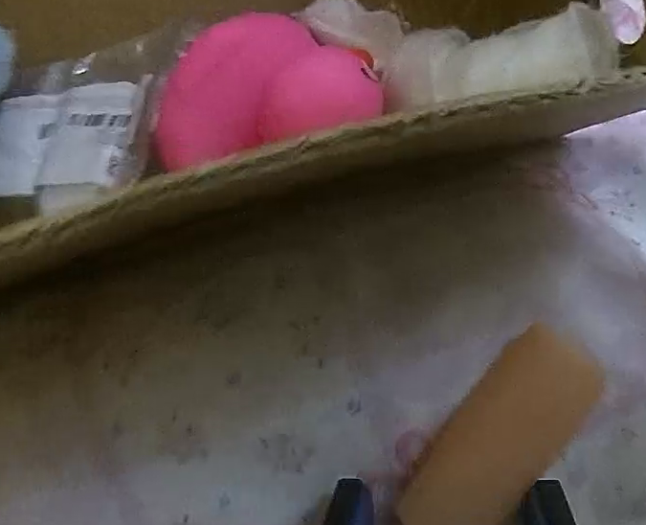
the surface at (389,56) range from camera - 14 cm
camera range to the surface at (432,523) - 11 cm
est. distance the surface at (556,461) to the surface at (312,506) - 5 cm
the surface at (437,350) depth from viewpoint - 12 cm
